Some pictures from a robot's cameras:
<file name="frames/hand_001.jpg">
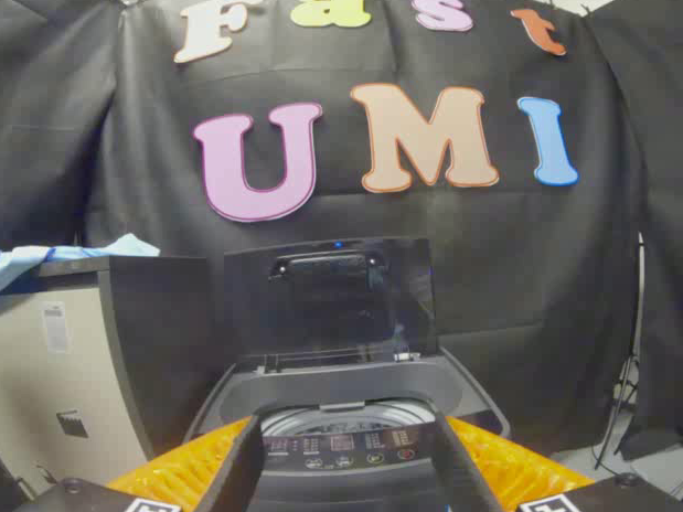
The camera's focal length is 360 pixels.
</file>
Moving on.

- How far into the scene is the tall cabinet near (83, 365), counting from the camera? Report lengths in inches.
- In camera coordinates, the tall cabinet near (83, 365) has a depth of 11.1 inches.
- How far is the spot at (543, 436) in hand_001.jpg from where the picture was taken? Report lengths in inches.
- Looking through the camera, the spot at (543, 436) in hand_001.jpg is about 33.7 inches away.
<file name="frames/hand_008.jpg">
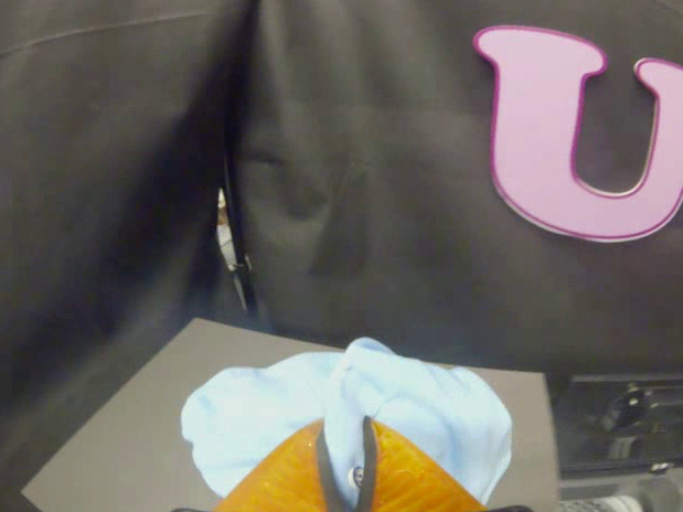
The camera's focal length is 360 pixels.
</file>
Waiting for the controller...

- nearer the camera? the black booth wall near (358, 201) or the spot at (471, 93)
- Of the black booth wall near (358, 201) and the spot at (471, 93), the camera is closer to the spot at (471, 93).
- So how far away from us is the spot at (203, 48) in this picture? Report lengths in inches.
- Along the camera's viewing axis, the spot at (203, 48) is 12.7 inches out.
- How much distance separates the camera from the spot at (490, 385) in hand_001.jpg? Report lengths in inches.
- The depth of the spot at (490, 385) in hand_001.jpg is 33.2 inches.
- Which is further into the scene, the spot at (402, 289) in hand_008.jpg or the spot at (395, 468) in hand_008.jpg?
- Between the spot at (395, 468) in hand_008.jpg and the spot at (402, 289) in hand_008.jpg, the one that lies farther from the camera is the spot at (402, 289) in hand_008.jpg.
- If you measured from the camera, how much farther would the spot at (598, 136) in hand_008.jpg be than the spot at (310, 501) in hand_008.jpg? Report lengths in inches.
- The difference in camera distance, the spot at (598, 136) in hand_008.jpg minus the spot at (310, 501) in hand_008.jpg, is 10.0 inches.
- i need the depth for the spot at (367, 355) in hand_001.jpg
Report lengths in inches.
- Seen from the camera, the spot at (367, 355) in hand_001.jpg lies at a depth of 24.4 inches.
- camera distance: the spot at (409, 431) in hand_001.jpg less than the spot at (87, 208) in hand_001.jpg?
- yes
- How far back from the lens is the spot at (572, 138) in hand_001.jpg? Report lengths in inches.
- The spot at (572, 138) in hand_001.jpg lies at roughly 34.4 inches from the camera.
